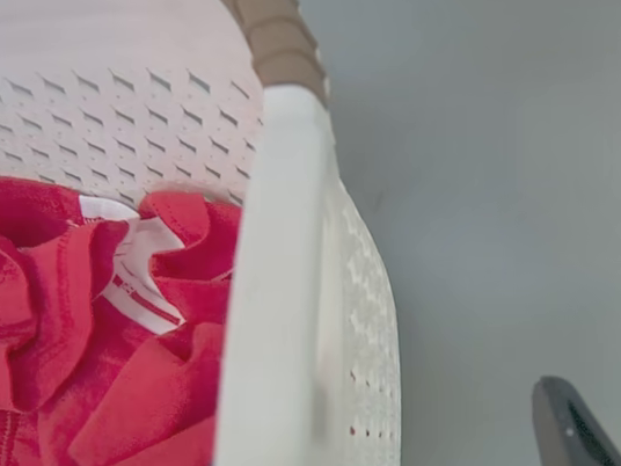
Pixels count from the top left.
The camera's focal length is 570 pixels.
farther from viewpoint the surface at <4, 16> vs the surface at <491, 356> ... The surface at <491, 356>
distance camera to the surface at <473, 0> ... 246mm
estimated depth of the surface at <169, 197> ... 210mm
